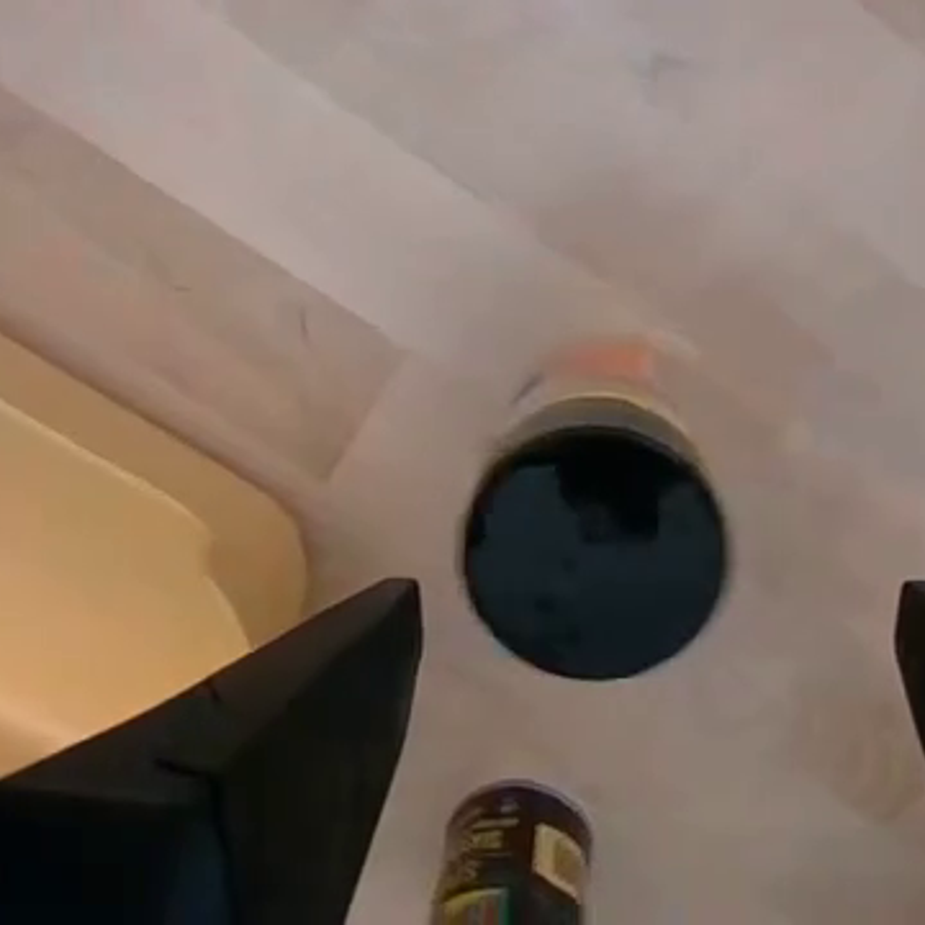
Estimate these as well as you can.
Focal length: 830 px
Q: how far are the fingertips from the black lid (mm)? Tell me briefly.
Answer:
Looks like 26mm.
